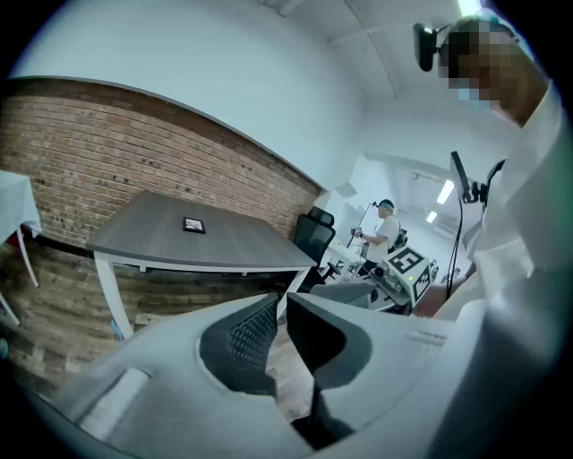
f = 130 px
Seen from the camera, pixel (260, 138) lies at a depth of 41 inches.
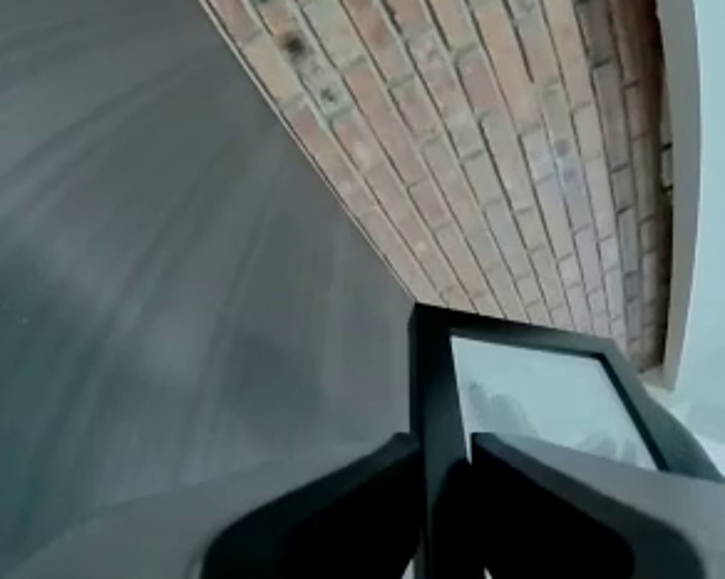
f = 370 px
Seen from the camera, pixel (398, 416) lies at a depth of 23 inches.
